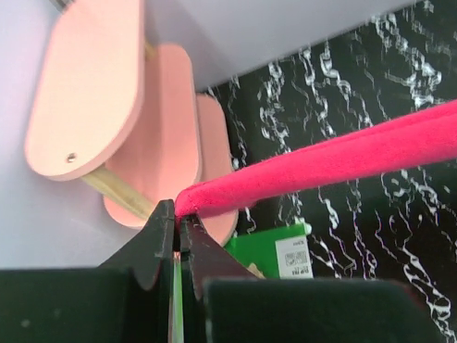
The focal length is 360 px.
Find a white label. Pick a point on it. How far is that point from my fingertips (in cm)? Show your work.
Where the fingertips would meet: at (179, 209), depth ≈ 14.9 cm
White label: at (294, 261), depth ≈ 58.2 cm
Ahead = object depth - fingertip depth = 58.2 - 14.9 = 43.3 cm
Right of the fingertips ≈ 18.1 cm
Down from the fingertips ≈ 14.1 cm
Straight-line distance = √(ahead² + right² + down²) = √(43.3² + 18.1² + 14.1²) = 49.0 cm
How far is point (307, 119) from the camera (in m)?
0.717
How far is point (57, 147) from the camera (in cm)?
42.8
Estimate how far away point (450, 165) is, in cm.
55.4
